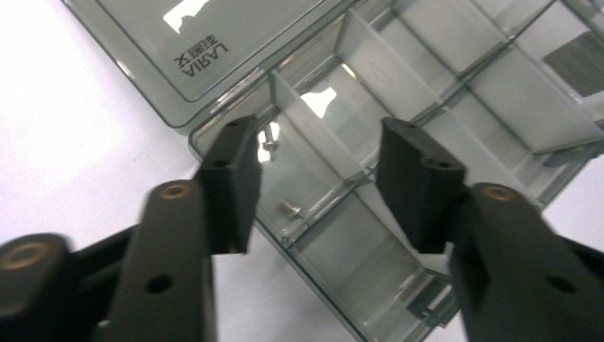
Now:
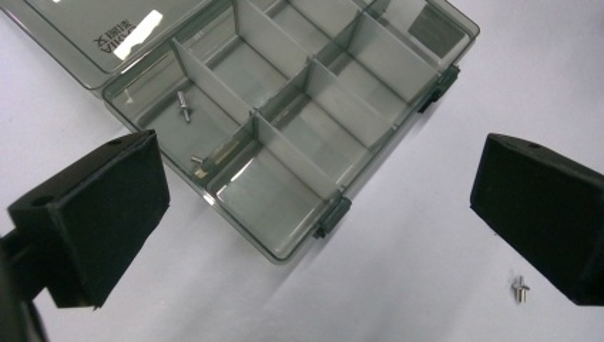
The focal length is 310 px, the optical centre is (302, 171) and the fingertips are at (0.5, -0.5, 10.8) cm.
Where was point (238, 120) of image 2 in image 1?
[333, 164]
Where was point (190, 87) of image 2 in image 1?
[275, 115]
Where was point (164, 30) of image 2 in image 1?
[257, 52]
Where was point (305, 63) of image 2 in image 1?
[428, 108]
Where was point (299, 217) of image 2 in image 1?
[392, 284]
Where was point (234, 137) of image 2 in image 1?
[333, 191]
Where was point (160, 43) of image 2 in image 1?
[258, 76]
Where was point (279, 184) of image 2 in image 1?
[372, 240]
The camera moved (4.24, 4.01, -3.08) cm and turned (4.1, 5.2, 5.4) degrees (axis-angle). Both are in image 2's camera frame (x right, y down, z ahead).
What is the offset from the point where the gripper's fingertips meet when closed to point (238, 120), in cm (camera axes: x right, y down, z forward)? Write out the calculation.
In image 1: (333, 164)
Lens distortion: small
Corrected for the turn = (333, 164) rotated by (-4.1, -5.2, -5.4) degrees = (305, 185)
Disparity in x = 305 - 238 = 67 px
Pixels from centre = 305 - 302 = 3 px
Depth = (focal length · move right - pixels from centre · move ahead) / disparity = (310 · 4.24 - 3 · (-3.08)) / 67 = (1314.4 - (-9.24)) / 67 = 1323.64 / 67 = 19.8 cm
Right of the camera = (x - centre x) · depth / focal length = (238 - 302) · 19.8 / 310 = -4.1 cm
Down from the camera = (y - centre y) · depth / focal length = (120 - 171) · 19.8 / 310 = -3.3 cm
Offset = (right, down, depth) - fingertips = (-4.1, -3.3, 19.8) - (0.5, -0.5, 10.8) = (-4.6, -2.8, 9.0) cm
Between the fingers? no
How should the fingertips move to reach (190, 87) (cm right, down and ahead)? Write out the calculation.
In image 1: (275, 115)
Lens distortion: small
Corrected for the turn = (275, 115) rotated by (-4.1, -5.2, -5.4) degrees = (243, 141)
Disparity in y = 141 - 87 = 54 px
Pixels from centre = 141 - 171 = -30 px
Depth = (focal length · move down - pixels from centre · move ahead) / disparity = (310 · 4.01 - (-30) · (-3.08)) / 54 = (1243.1 - 92.4) / 54 = 1150.7 / 54 = 21.3 cm
Right of the camera = (x - centre x) · depth / focal length = (190 - 302) · 21.3 / 310 = -7.7 cm
Down from the camera = (y - centre y) · depth / focal length = (87 - 171) · 21.3 / 310 = -5.8 cm
Offset = (right, down, depth) - fingertips = (-7.7, -5.8, 21.3) - (0.5, -0.5, 10.8) = (-8.2, -5.3, 10.5) cm
Between the fingers? no
